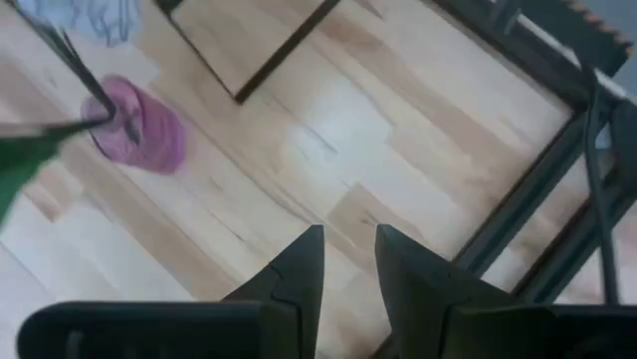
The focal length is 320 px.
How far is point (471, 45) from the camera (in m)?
0.304
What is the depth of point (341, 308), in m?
0.280
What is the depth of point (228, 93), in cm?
30.9
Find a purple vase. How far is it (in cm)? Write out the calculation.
Location: (139, 135)
Endpoints: (131, 165), (149, 95)
Size in the image = sqrt((149 - 131)^2 + (165 - 95)^2) = 72 px
Physical size: about 5.8 cm
Depth = focal length * physical size / size in the image = 320 * 5.8 / 72 = 25.8 cm
